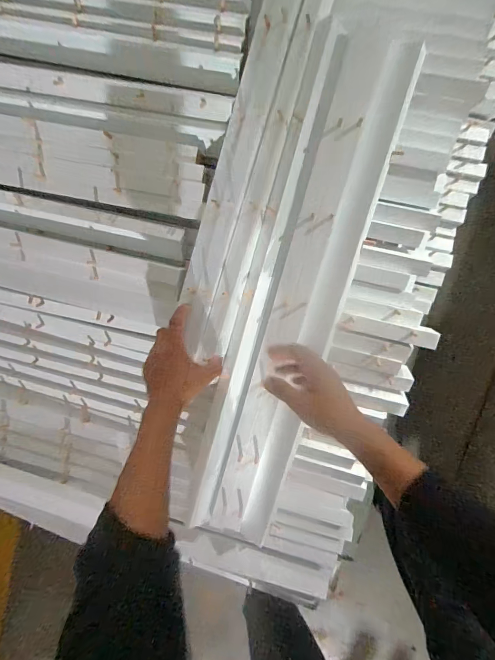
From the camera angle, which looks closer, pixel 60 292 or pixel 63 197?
pixel 63 197

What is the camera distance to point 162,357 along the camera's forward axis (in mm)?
449

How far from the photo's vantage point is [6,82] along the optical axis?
1.704 ft

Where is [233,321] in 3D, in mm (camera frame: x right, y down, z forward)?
(-21, -13, 521)

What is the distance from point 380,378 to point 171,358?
1.114 feet

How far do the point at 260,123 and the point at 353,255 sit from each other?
0.739ft

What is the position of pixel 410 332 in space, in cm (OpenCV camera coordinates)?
(25.2, 0.3, 52.6)

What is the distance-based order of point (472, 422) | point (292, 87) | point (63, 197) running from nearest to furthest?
point (292, 87), point (63, 197), point (472, 422)

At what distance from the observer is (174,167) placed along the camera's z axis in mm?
495

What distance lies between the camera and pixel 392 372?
557 millimetres

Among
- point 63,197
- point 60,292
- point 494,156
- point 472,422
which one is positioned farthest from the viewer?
point 494,156

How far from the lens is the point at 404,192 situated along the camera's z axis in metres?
0.559

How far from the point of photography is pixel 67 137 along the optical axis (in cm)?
51.2

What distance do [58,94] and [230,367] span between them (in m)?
0.483

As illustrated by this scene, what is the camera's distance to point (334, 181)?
0.476 m

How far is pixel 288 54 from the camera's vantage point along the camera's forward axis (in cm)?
46.9

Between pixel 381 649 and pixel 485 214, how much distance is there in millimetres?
1250

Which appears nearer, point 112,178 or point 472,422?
point 112,178

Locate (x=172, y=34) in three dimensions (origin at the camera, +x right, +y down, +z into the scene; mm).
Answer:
(-109, -428, 495)

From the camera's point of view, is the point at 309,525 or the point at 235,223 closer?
the point at 235,223

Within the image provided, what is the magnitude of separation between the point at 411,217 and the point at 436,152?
0.321ft

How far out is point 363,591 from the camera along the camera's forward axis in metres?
1.003

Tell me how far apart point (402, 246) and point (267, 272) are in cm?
26.1
